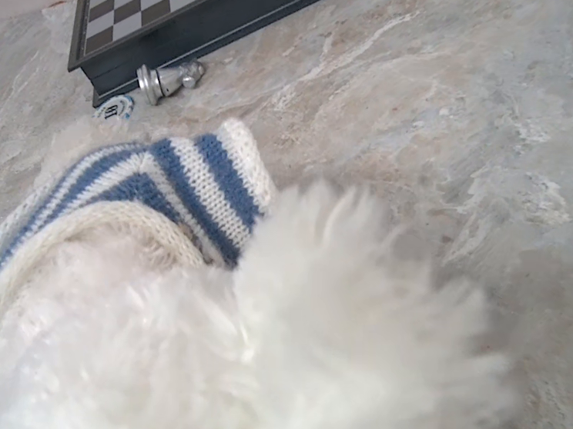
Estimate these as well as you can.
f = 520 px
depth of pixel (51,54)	57.6 centimeters.
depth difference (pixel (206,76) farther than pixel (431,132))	12.2 centimeters.
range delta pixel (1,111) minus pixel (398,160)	21.9 centimeters.
